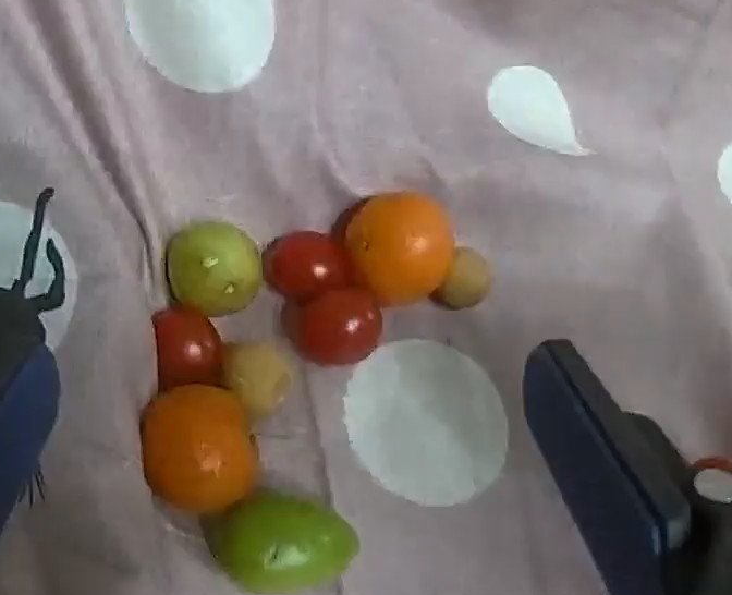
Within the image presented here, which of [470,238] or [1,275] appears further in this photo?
[470,238]

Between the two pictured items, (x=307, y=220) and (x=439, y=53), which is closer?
(x=307, y=220)

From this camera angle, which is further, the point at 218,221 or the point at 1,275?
the point at 218,221

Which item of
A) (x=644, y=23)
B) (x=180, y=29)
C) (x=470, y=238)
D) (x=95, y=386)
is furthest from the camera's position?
(x=644, y=23)

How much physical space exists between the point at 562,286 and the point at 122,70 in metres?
0.21

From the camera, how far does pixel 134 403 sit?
191mm

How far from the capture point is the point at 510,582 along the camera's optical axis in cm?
23.1

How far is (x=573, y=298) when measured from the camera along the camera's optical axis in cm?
30.6

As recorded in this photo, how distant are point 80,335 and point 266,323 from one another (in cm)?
8.4

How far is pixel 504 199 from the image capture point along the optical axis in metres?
0.30

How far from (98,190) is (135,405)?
2.87 inches

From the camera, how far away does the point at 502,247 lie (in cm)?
30.4

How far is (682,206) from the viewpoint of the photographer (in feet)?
1.07

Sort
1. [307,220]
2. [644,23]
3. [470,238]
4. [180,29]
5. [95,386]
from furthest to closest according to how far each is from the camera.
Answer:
[644,23] > [470,238] > [307,220] > [180,29] > [95,386]

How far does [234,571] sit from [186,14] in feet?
0.64

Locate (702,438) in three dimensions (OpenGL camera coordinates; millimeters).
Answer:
(155, -71, -279)

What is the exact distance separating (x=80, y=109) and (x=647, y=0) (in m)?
0.30

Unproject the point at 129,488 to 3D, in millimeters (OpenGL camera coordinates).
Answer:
(-65, -57, -178)

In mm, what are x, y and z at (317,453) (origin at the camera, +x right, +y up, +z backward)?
(-17, -57, -239)

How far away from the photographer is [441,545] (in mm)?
233

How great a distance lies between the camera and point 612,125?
373 millimetres

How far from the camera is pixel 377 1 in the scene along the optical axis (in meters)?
0.28

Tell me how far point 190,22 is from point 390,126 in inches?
3.79
